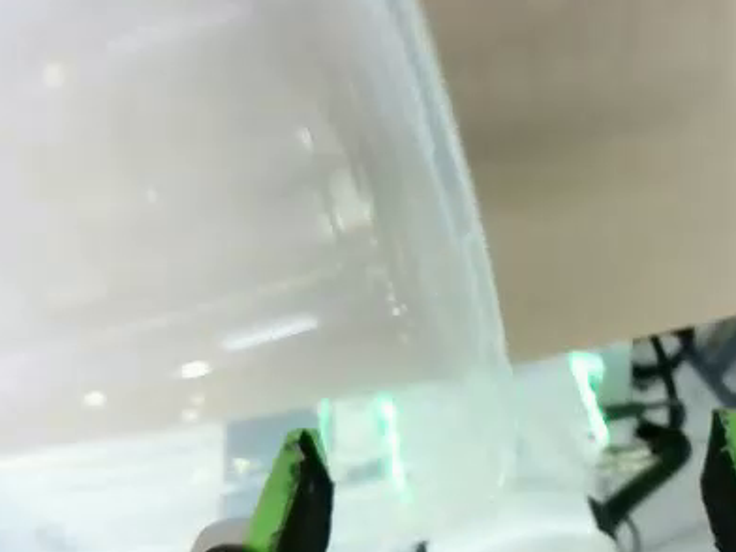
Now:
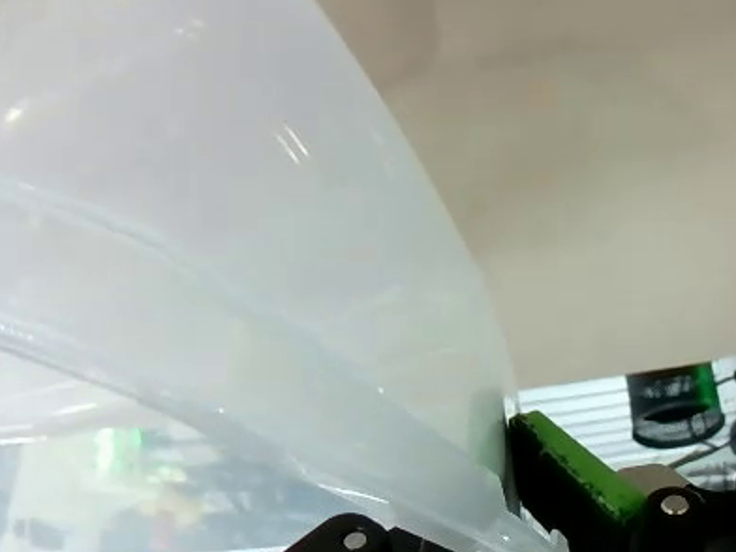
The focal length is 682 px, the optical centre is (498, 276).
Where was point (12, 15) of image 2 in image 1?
out of view
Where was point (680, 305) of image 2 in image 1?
[104, 343]
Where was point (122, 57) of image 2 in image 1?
out of view
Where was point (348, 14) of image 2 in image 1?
out of view
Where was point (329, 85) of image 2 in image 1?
out of view
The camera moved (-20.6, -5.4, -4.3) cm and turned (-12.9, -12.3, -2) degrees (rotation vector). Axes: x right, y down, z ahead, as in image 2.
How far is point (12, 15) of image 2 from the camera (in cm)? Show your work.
Match in image 1: out of view, so can't triangulate
Depth by eye: about 18.2 cm
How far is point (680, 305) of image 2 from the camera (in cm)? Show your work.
Match in image 1: (104, 343)
Lens distortion: too large to triangulate
Depth by eye: about 33.9 cm
